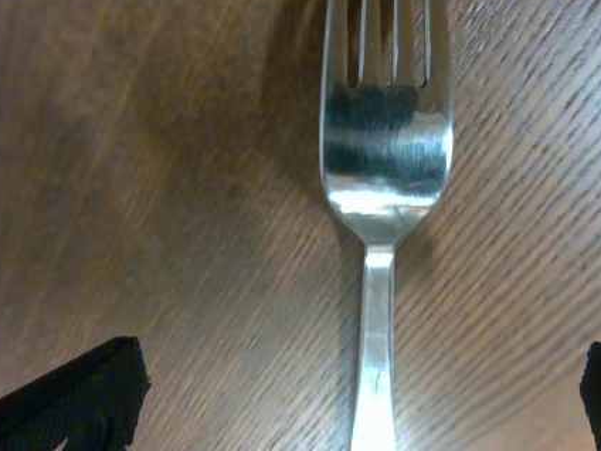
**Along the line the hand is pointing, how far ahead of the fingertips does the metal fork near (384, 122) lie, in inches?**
Ignoring sideways offset, the metal fork near (384, 122) is ahead of the fingertips along the tool axis by 0.7 in.

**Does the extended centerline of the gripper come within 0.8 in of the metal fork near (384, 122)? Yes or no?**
No

